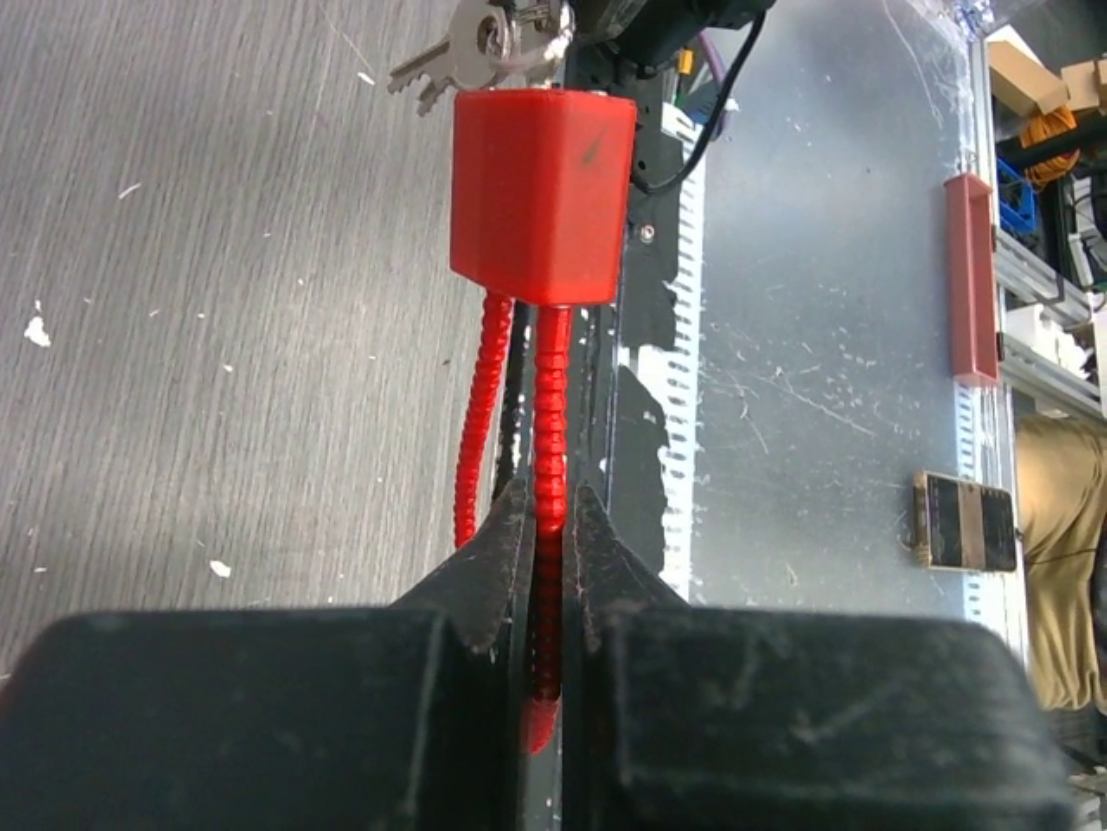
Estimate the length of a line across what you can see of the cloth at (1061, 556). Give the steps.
True size: about 35.2 cm
Edges: (1061, 419), (1061, 707)
Size in the image = 707 - 419 = 288 px
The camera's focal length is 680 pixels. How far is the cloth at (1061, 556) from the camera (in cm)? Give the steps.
Depth = focal length * true size / size in the image = 680 * 35.2 / 288 = 83.1 cm
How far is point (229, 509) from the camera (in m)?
0.266
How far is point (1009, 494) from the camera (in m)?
0.631
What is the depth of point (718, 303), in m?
0.449
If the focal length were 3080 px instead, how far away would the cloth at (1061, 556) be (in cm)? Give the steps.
Depth = focal length * true size / size in the image = 3080 * 35.2 / 288 = 376.4 cm
